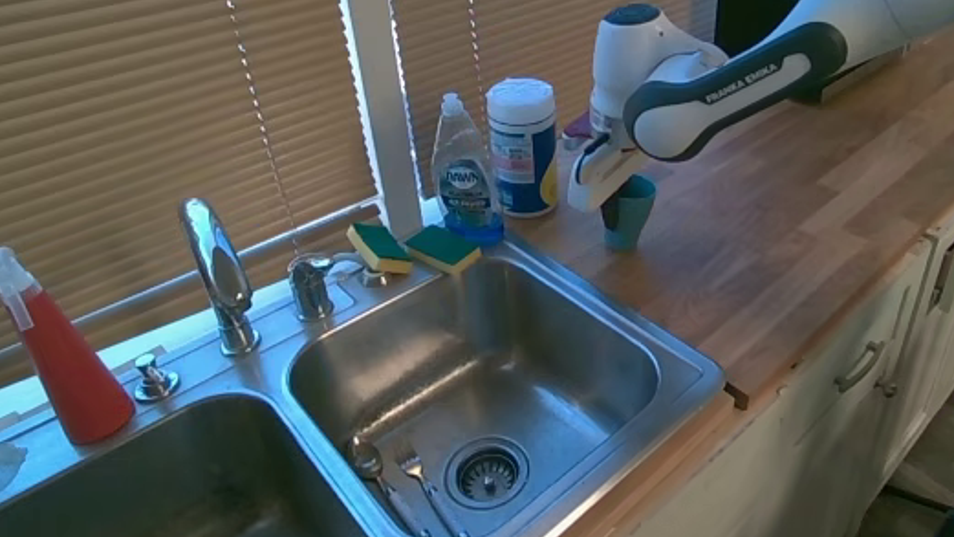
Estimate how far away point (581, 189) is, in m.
0.958
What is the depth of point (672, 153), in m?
0.830
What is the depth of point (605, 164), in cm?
95.8
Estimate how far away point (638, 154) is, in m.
1.042
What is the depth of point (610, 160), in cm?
96.8
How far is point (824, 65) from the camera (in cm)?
73.7
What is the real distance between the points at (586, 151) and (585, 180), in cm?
4.0
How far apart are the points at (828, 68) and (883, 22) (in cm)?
6.7
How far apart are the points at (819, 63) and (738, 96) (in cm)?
8.7
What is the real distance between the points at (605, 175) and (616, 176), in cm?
3.1
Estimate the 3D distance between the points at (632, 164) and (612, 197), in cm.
5.5
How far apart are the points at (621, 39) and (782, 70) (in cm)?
20.9
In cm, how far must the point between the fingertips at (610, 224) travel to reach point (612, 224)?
1.7
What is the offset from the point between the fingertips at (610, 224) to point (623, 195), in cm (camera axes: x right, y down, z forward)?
1.7, -4.5, -3.5
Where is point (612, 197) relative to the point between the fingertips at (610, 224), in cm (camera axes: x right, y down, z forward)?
0.0, -4.4, -6.2
